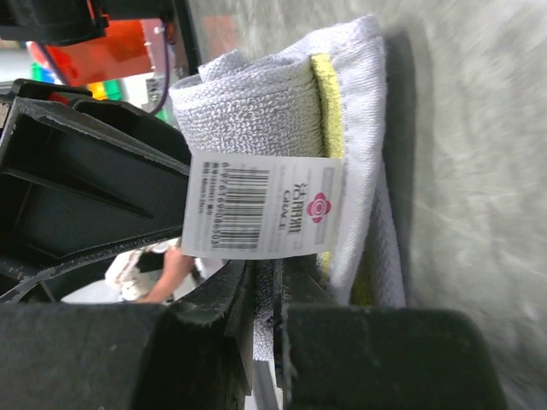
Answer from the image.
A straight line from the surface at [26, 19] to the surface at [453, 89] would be 0.34 m long.
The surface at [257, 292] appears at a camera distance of 0.10 m.
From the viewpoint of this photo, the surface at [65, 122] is 0.11 m away.
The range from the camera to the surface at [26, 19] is 0.28 m.
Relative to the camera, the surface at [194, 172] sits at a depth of 0.09 m.
